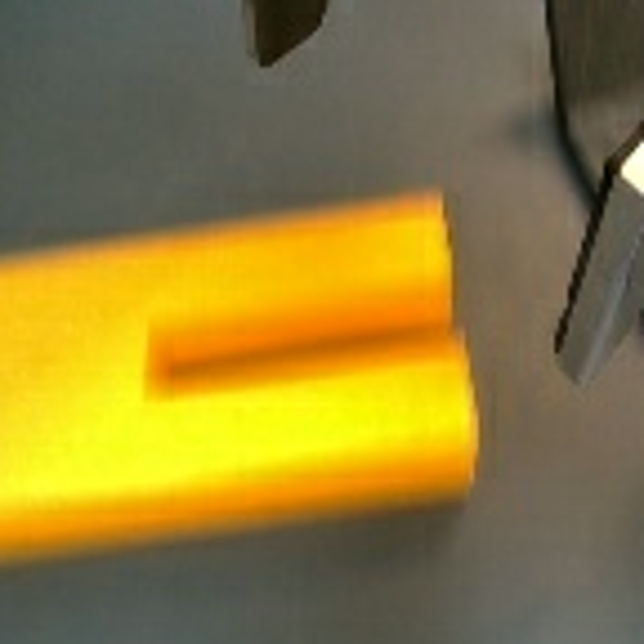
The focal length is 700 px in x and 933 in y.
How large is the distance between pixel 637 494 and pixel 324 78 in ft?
0.445

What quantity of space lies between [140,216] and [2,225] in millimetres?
42

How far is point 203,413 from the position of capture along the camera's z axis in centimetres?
16.2

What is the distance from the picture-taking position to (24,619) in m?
0.167

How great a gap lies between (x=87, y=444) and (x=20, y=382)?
22 mm

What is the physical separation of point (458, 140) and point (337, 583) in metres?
0.109

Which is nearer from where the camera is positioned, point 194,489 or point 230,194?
point 194,489

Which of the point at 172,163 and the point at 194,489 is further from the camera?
the point at 172,163

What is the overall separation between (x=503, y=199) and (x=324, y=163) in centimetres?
5.5

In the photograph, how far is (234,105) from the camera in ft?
0.751

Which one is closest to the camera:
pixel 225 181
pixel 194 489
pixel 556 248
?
pixel 194 489

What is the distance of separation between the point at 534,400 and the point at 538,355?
0.40 inches

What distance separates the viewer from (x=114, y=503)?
0.518 feet

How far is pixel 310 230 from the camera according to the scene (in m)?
0.180

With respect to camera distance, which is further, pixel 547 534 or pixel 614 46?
pixel 614 46

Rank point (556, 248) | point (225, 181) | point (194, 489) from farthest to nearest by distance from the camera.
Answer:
1. point (225, 181)
2. point (556, 248)
3. point (194, 489)

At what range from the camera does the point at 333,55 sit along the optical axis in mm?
234

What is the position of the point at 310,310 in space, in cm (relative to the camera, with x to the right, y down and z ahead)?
(-0.2, -0.2, 17.3)

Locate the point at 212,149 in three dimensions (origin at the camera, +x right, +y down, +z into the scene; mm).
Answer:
(-34, -41, 222)

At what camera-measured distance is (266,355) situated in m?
0.178

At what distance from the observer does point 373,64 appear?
0.759 feet

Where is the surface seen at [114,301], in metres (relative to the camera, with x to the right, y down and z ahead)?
(-0.051, -0.004, 0.177)

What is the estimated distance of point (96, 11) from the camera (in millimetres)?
254
